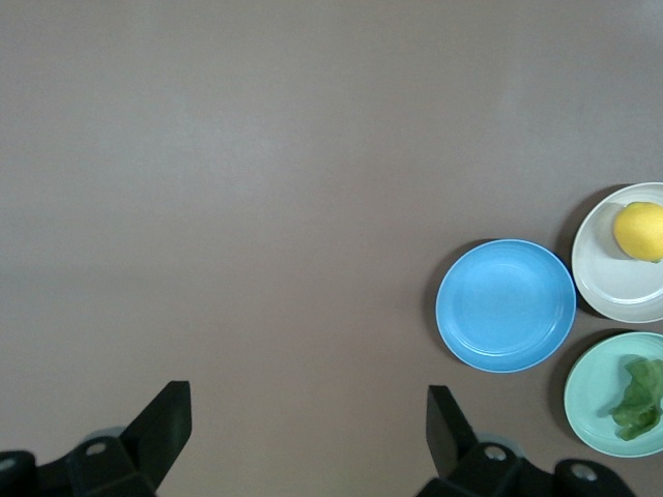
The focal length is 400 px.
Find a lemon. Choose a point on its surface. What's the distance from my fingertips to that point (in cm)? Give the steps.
Where the fingertips would meet: at (309, 404), depth ≈ 16.4 cm
Lemon: at (638, 230), depth ≈ 51.2 cm
Forward = object depth − fingertip depth = 51.2 − 16.4 = 34.8 cm
Right of the fingertips ≈ 40.2 cm
Down from the fingertips ≈ -9.1 cm
Total distance = √(forward² + right² + down²) = √(34.8² + 40.2² + (-9.1)²) = 53.9 cm
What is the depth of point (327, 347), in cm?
61.6
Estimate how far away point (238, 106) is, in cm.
56.9
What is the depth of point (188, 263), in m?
0.60
